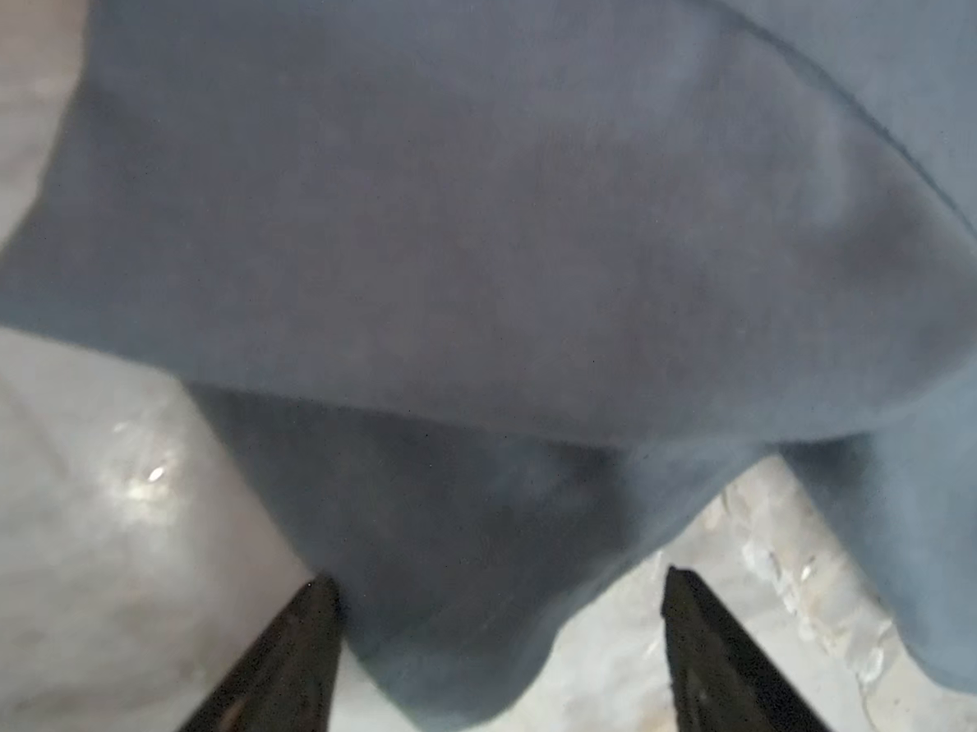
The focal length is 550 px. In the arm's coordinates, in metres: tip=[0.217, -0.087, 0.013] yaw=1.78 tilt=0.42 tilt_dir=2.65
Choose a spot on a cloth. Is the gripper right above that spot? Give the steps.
Cloth: pixel (632, 133)
Where the gripper would land: (487, 590)
Offset right in the picture: about 0.023 m
Offset up in the picture: about 0.074 m
Picture right, in the arm's axes = (cos(yaw), sin(yaw)) = (cos(1.78), sin(1.78)) = (-0.208, 0.978)
Picture up, in the arm's axes = (-sin(yaw), cos(yaw)) = (-0.978, -0.208)
Move = offset right * picture right + offset up * picture up = 0.023 * (-0.208, 0.978) + 0.074 * (-0.978, -0.208) = (-0.077, 0.007) m
Target = tip + move = (0.217, -0.087) + (-0.077, 0.007) = (0.140, -0.080) m
Length of the move = sqrt((-0.077)^2 + 0.007^2) = 0.077 m
Lined up (within 0.02 m)? 0.077 >= 0.02, so no
